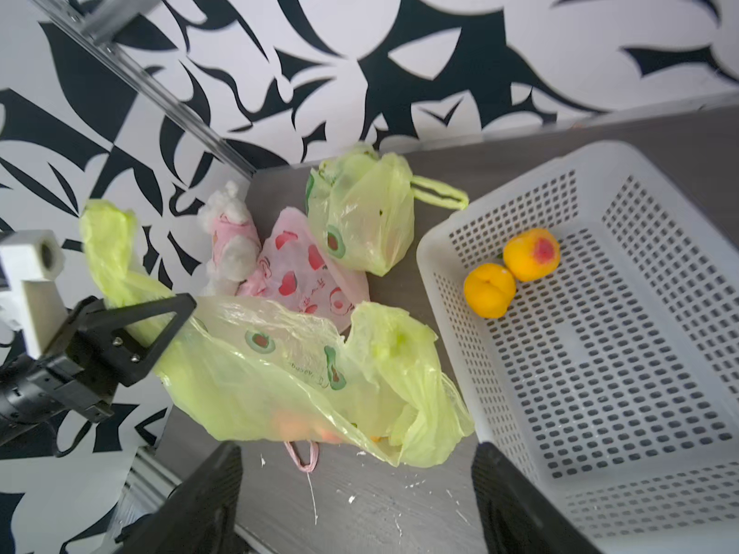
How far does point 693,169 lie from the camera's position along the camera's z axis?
0.40m

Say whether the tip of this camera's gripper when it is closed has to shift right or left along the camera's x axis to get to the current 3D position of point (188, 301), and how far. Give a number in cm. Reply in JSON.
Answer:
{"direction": "left", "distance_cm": 16.2}

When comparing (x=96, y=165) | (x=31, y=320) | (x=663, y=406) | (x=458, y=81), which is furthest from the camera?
(x=96, y=165)

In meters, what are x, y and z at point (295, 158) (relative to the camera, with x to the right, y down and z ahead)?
(-0.194, -0.288, 0.812)

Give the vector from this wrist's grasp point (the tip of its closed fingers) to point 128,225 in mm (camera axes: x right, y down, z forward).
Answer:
(-173, -86, 127)

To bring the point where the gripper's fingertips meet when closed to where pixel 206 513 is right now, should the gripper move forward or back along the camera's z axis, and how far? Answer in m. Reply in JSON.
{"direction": "back", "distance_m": 0.022}

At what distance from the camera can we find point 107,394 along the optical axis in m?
0.26

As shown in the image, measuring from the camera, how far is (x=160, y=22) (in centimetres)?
54.8

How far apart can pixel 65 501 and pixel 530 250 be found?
0.97 m

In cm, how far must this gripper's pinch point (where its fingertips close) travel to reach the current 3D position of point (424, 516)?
41.1

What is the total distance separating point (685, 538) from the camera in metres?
0.26

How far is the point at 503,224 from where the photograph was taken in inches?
16.12

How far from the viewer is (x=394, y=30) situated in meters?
0.46

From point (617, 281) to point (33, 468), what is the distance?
1.03m

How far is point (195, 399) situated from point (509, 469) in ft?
1.08

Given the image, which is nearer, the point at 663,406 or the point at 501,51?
the point at 663,406

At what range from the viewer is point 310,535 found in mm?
477

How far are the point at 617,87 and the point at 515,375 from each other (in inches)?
16.13

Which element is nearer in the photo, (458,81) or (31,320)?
(31,320)

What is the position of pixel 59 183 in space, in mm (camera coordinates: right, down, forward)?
(-594, -168, 587)

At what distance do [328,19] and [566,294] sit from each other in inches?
19.94

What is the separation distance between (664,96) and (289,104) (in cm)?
62.6

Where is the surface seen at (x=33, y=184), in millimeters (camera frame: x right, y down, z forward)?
(-614, -157, 557)

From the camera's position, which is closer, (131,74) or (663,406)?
(663,406)

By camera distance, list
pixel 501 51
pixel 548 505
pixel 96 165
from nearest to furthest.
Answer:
1. pixel 548 505
2. pixel 501 51
3. pixel 96 165

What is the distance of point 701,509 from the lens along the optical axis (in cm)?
27.3

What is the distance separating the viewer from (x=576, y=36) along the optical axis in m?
0.41
